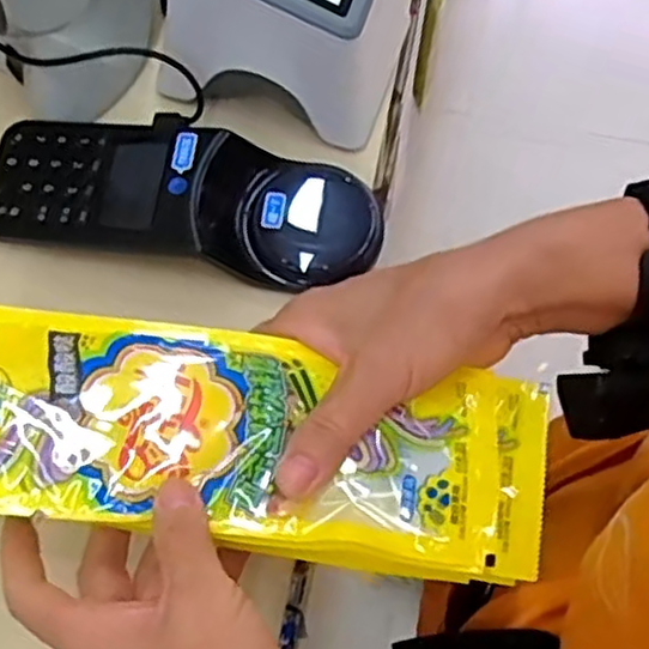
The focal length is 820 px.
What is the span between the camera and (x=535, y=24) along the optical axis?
5.556ft

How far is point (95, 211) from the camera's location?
17.58 inches

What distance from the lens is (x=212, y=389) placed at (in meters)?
0.328

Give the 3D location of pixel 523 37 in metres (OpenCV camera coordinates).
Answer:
(0.377, -0.544, 1.679)

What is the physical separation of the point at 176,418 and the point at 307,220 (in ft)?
0.584

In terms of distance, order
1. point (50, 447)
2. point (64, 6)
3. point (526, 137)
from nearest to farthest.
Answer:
point (50, 447)
point (64, 6)
point (526, 137)

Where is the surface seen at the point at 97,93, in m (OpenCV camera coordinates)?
(-0.132, -0.132, 0.481)

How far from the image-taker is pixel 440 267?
0.331m

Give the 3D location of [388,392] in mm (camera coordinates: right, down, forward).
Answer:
(24, 27, 321)

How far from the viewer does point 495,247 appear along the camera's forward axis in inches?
13.21

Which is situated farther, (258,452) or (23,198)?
(23,198)

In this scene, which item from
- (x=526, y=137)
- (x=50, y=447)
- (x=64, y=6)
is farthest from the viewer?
(x=526, y=137)

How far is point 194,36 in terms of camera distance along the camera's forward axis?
45.5cm

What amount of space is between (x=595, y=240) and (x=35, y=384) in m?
0.228

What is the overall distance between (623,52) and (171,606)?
1745 millimetres

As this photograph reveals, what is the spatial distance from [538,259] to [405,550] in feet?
0.409

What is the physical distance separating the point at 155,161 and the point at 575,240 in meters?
0.233

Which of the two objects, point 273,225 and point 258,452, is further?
point 273,225

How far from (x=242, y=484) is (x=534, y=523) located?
12.1 cm

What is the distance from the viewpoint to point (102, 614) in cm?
27.1

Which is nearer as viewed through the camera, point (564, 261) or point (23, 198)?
point (564, 261)

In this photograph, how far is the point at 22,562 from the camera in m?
0.306

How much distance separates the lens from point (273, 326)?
0.360 m
